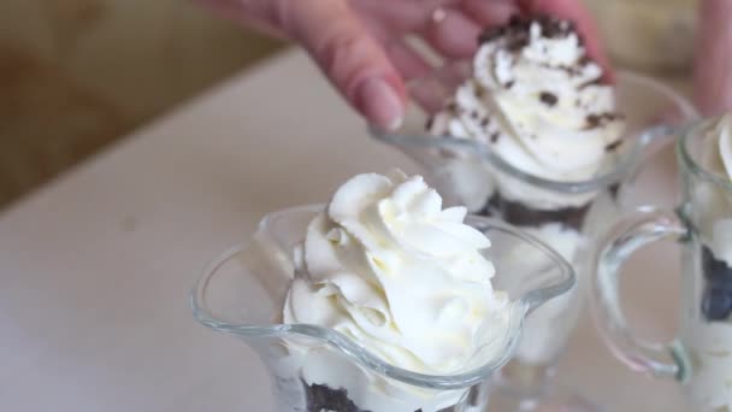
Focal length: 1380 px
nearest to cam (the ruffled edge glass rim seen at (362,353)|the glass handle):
the ruffled edge glass rim
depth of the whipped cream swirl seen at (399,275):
38.4 centimeters
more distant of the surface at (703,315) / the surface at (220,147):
the surface at (220,147)
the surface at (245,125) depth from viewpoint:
63.7 centimeters
